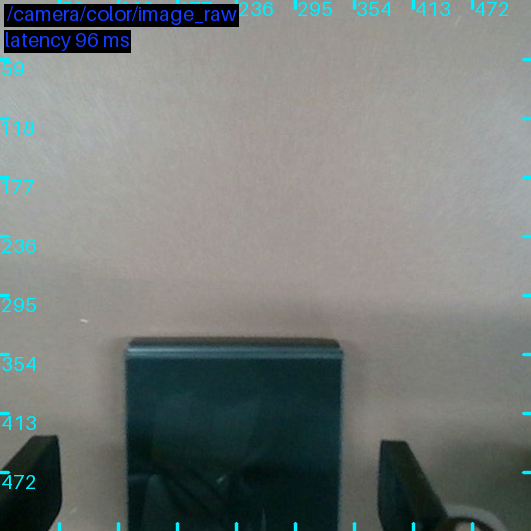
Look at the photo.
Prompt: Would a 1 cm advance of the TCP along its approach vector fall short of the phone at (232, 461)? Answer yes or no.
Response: Yes

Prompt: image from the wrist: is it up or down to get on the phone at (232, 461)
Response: Down

